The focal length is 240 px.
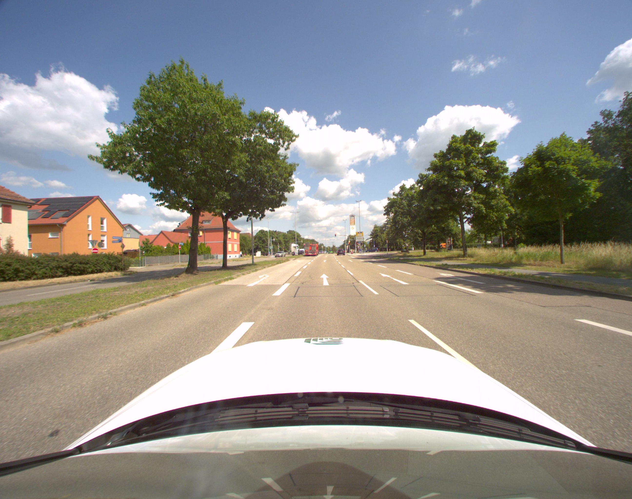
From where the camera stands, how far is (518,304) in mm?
6419

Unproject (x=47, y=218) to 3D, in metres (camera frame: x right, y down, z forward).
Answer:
(-39.59, -4.25, 34.32)

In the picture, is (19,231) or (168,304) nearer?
(168,304)

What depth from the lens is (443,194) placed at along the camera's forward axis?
2317 cm

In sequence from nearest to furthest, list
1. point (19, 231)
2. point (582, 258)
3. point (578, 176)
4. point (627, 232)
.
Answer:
point (578, 176) < point (582, 258) < point (19, 231) < point (627, 232)

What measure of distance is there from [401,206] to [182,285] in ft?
97.4

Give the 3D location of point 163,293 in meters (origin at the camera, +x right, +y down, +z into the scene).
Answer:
(-5.30, 1.51, 7.98)

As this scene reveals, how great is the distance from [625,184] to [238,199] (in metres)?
40.1

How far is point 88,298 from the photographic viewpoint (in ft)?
24.7

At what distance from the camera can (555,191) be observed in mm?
15080

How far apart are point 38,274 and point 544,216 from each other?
33506mm

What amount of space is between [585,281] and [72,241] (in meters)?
53.2

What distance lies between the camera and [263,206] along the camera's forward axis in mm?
17405

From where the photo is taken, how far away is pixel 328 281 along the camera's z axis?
11311 millimetres

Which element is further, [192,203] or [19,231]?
[19,231]

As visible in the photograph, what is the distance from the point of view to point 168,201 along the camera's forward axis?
45.9 ft

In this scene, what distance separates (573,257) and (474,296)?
14.9m

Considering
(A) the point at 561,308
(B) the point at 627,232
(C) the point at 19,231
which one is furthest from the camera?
(B) the point at 627,232

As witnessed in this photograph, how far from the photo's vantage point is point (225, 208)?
698 inches

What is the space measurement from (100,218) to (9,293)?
35.1 m

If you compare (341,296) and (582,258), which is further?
(582,258)

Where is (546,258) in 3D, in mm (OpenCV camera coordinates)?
(16048, 713, 16793)

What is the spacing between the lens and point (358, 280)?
38.5 ft
